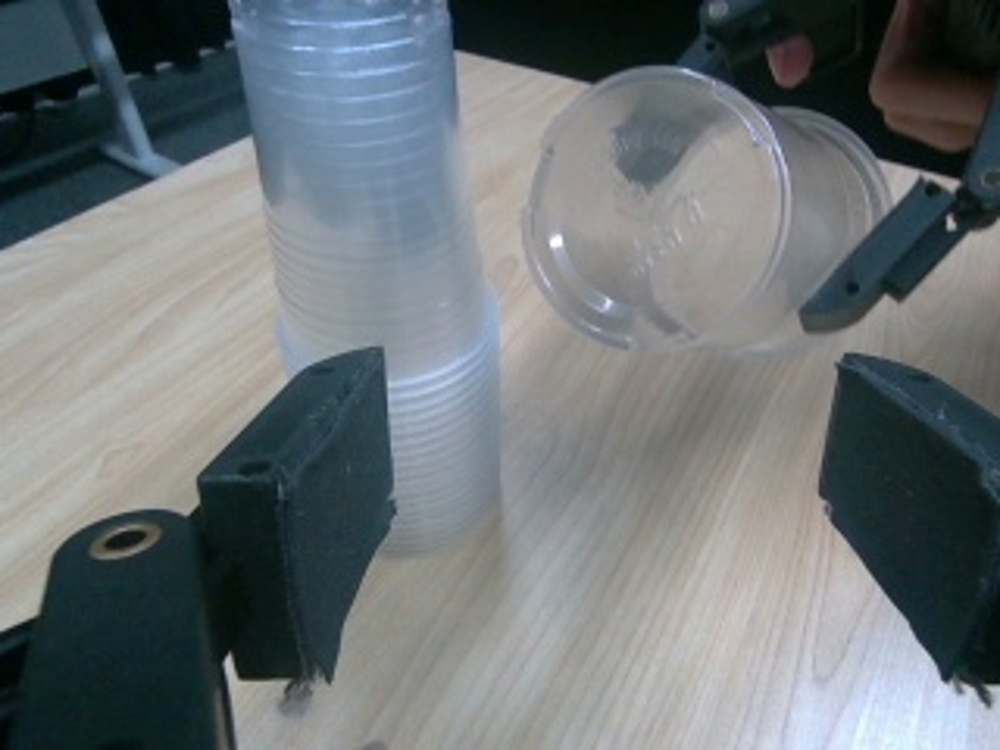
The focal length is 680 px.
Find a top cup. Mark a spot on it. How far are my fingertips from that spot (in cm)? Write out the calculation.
Where the fingertips would meet: at (604, 420), depth ≈ 11.4 cm
Top cup: at (710, 195), depth ≈ 11.6 cm
Forward = object depth − fingertip depth = 11.6 − 11.4 = 0.2 cm
Right of the fingertips ≈ 1.9 cm
Down from the fingertips ≈ -3.8 cm
Straight-line distance = √(forward² + right² + down²) = √(0.2² + 1.9² + (-3.8)²) = 4.3 cm
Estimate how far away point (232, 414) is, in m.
0.306
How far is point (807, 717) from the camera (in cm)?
22.0
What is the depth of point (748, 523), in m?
0.274
